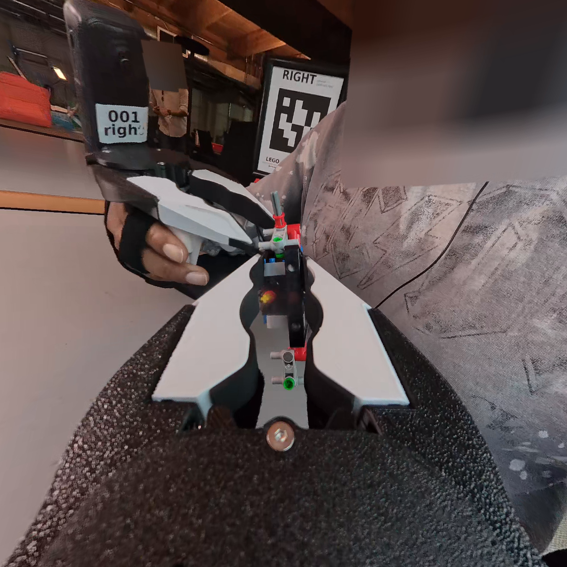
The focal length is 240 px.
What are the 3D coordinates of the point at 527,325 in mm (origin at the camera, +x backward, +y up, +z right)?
(-155, -28, 160)

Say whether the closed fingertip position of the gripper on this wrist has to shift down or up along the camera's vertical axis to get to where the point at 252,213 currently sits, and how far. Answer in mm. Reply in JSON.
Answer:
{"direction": "up", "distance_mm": 37}

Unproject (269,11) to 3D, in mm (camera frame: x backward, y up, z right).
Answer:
(-3148, 3593, -186)

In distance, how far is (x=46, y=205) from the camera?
477 mm

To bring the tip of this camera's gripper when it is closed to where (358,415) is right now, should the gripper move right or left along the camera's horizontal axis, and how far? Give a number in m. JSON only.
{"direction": "right", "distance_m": 0.020}

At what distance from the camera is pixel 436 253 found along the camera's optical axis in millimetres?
193

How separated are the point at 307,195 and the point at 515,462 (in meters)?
0.336

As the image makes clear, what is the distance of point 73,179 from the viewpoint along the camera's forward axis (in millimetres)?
610

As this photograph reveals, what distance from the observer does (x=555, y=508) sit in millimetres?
188

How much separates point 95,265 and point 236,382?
15.72 inches

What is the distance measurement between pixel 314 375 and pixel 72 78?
214.14 inches

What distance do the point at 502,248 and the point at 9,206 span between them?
740 millimetres

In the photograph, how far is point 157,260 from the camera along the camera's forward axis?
0.611 ft

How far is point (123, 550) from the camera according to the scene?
3.8 cm

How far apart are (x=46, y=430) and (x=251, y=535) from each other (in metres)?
0.216

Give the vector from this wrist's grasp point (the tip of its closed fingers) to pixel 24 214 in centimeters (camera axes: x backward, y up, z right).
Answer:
(-29.7, 11.6, -48.9)

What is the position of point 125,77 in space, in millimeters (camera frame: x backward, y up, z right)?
(-169, 147, -112)

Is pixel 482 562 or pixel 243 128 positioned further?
pixel 243 128

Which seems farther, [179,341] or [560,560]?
[560,560]

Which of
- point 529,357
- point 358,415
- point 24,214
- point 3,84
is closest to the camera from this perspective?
point 358,415

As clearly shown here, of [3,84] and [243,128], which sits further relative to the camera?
[3,84]

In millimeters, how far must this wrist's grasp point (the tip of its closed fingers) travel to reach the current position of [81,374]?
207

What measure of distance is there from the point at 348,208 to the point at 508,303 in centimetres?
16.3

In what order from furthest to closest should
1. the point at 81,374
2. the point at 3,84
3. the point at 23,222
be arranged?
the point at 3,84 > the point at 23,222 > the point at 81,374

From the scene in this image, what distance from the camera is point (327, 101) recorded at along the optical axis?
2.115ft

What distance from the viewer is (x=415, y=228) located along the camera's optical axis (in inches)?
8.09

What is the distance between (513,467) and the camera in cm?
18.5
